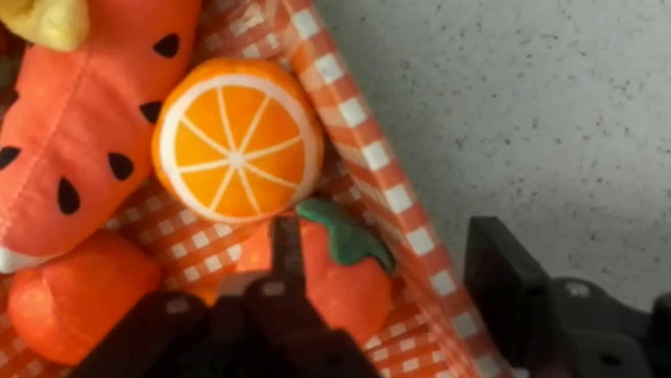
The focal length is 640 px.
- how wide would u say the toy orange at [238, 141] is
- Best guess: 5.5 cm.
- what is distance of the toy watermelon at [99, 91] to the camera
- Its depth is about 20.0 cm.
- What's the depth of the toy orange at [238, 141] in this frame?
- Depth: 19.6 cm.
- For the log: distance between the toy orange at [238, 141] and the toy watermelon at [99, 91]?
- approx 4.7 cm
